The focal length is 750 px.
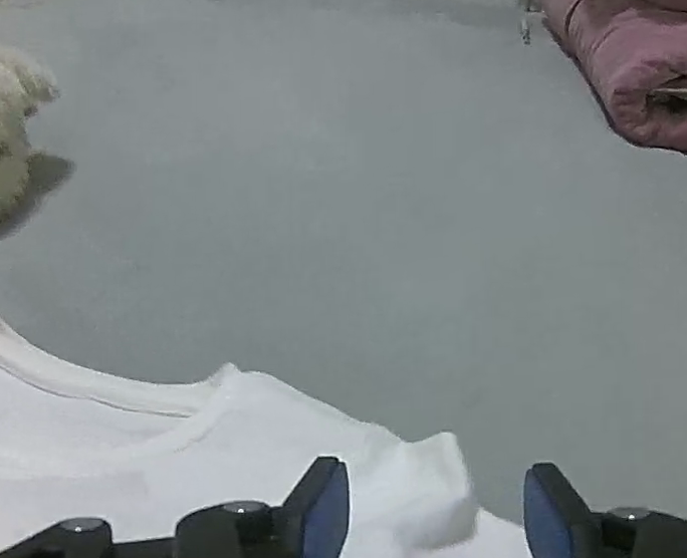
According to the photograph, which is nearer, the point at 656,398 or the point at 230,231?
the point at 656,398

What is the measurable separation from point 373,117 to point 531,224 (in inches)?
9.30

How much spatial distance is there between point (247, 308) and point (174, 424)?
0.321ft

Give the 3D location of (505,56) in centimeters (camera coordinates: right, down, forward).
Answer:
(21.3, -30.2, 96.3)

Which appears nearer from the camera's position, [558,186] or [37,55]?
[558,186]

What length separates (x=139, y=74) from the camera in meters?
0.78

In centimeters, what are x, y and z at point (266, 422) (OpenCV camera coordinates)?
(-3.2, 5.8, 30.3)

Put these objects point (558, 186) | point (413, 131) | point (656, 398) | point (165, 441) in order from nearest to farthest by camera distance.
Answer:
1. point (165, 441)
2. point (656, 398)
3. point (558, 186)
4. point (413, 131)

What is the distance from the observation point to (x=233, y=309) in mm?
405

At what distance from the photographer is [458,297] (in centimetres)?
42.9

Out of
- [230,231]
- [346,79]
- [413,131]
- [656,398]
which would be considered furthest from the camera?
[346,79]

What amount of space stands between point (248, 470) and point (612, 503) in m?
0.15

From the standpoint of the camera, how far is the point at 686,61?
0.66 meters

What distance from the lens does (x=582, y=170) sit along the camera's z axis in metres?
0.62

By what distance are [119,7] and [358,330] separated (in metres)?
0.94

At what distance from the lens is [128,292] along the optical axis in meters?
0.41

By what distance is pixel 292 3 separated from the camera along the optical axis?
47.17 inches

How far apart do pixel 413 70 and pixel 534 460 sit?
62.3cm

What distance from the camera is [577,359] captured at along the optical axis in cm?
38.0

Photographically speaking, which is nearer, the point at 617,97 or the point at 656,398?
the point at 656,398

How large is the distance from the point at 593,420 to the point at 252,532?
0.904 feet

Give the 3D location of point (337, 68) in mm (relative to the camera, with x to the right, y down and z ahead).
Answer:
(-9, -240, 833)

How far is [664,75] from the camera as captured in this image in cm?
66.8
